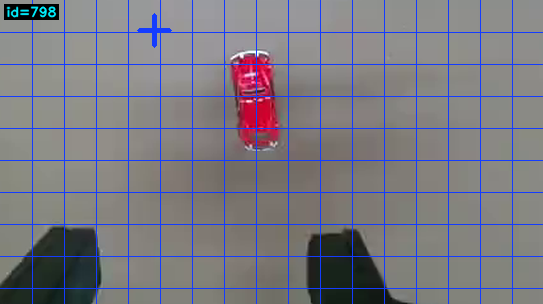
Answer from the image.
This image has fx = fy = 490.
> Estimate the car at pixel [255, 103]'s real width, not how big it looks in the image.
~4.3 centimeters
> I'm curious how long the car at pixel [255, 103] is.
~11.4 centimeters
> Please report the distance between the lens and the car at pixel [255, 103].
~53.6 centimeters
